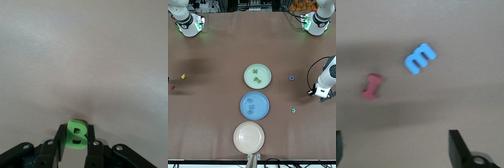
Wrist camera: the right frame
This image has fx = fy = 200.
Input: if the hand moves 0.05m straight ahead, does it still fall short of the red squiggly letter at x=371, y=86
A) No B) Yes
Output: B
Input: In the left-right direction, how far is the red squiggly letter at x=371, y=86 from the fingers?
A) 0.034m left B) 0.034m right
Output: A
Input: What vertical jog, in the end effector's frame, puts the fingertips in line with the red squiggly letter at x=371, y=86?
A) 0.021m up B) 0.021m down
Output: A
